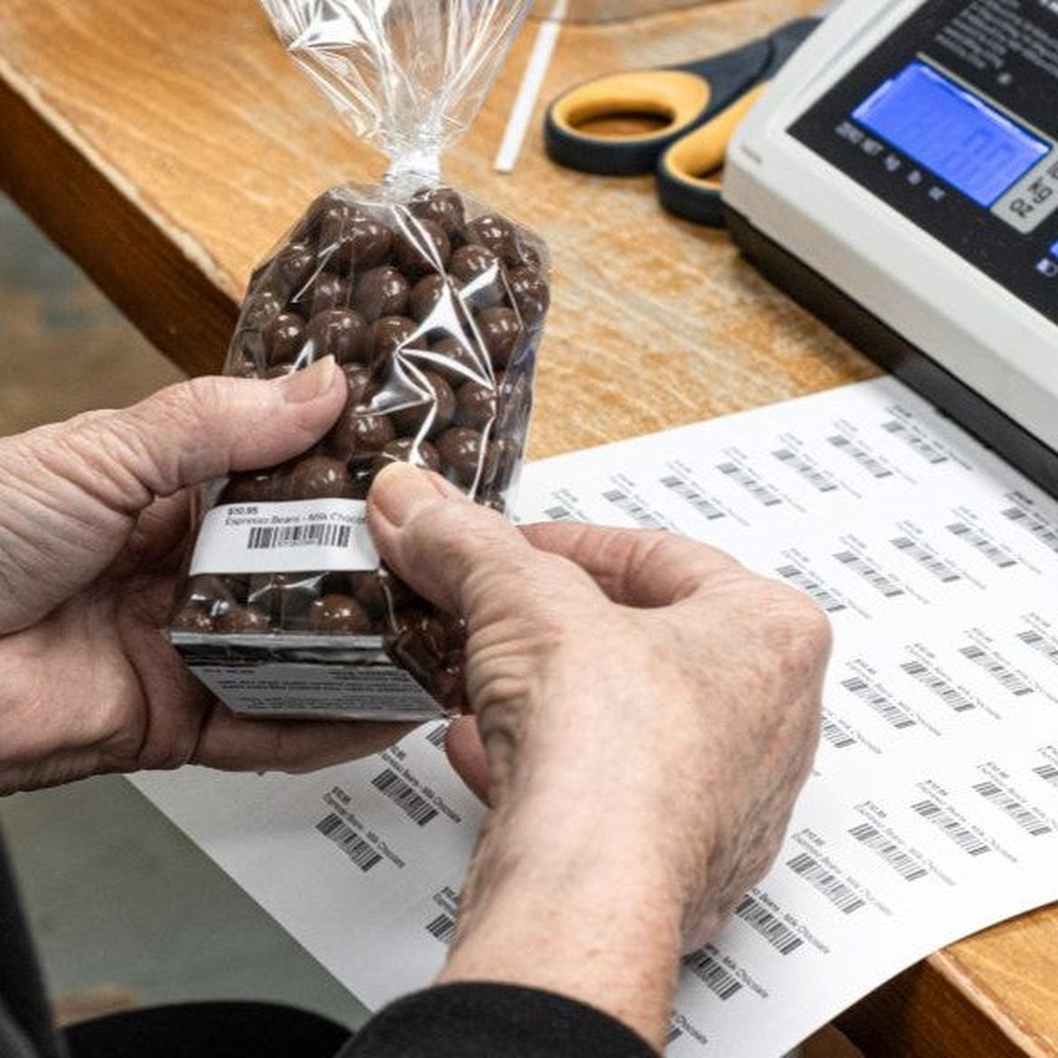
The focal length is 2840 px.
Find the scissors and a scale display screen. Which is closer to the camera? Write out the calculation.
Scissors: pixel (683, 113), depth: about 99.0 cm
Scale display screen: pixel (950, 133), depth: about 88.0 cm
Depths: 88.0 < 99.0
Answer: scale display screen
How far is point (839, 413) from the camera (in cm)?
87.4
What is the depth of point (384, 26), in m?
0.780
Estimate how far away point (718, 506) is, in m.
0.823
